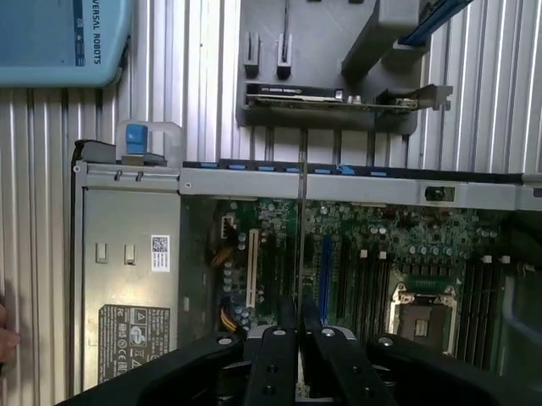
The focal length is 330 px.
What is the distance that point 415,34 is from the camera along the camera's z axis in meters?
0.319

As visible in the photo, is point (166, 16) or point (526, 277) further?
point (166, 16)

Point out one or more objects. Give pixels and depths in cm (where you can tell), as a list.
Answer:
- ram (300, 220)
- socket (421, 308): 37.8 cm

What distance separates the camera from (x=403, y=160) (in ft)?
1.282

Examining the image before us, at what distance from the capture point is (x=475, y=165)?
1.280ft

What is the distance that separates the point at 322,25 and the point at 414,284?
1.018 feet

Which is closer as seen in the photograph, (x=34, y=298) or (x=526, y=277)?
(x=526, y=277)

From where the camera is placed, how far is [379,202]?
22.1 centimetres

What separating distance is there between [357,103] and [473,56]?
19.3 centimetres

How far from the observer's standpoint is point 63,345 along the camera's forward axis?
409mm

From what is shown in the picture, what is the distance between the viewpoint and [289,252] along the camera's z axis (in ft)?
1.235

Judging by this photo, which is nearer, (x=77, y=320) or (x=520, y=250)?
(x=77, y=320)

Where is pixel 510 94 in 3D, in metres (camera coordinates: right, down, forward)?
(0.281, -0.132, 0.385)

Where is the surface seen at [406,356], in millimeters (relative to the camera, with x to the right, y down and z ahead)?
(38, 42, 93)

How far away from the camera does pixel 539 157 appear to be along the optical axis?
389mm

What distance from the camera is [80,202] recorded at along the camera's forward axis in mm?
223

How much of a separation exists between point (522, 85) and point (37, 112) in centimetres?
56.8

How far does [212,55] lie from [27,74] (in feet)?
0.640
